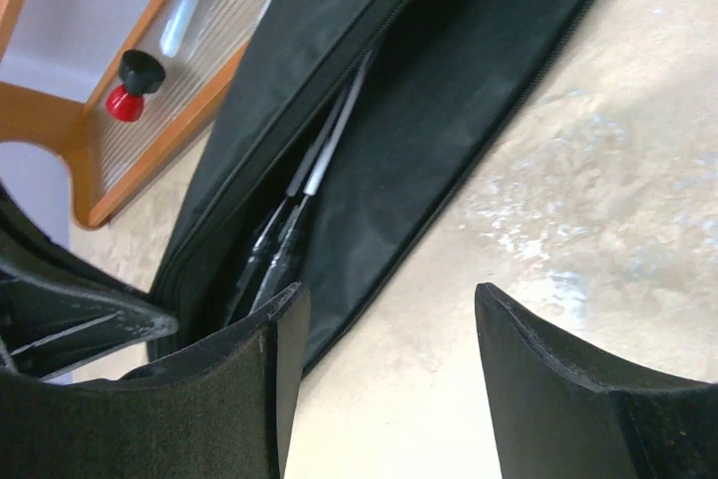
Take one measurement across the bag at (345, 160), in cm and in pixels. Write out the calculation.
Physical span ≈ 12.9 cm
Edge pixels: (235, 77), (430, 224)
Apparent span = √((430 − 235)² + (224 − 77)²) = 244 px
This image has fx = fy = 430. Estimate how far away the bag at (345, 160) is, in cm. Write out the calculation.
Depth = focal length × physical span / apparent span = 430 × 12.9 / 244 = 22.7 cm
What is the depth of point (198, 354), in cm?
8.6
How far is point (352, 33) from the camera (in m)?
0.19
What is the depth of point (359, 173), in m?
0.28
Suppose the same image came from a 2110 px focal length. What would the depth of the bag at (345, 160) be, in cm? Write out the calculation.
Depth = focal length × physical span / apparent span = 2110 × 12.9 / 244 = 111.6 cm
